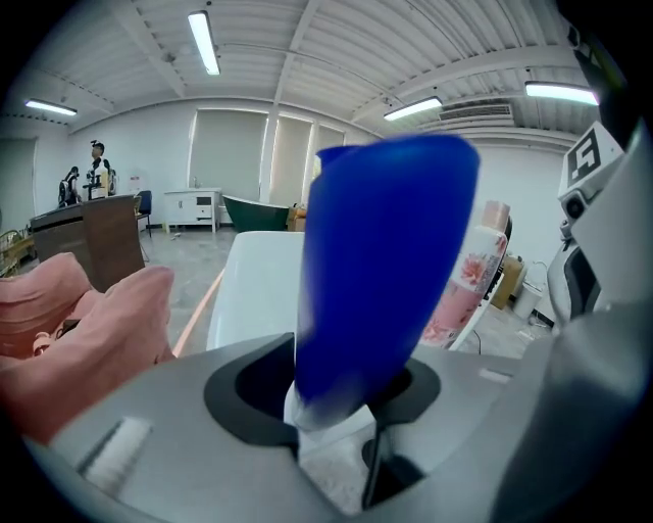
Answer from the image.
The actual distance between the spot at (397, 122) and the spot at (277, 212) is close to twelve feet.
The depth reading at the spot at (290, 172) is eleven feet.
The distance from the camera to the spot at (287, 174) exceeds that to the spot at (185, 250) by six feet.
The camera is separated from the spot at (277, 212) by ten feet.
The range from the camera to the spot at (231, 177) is nine feet.
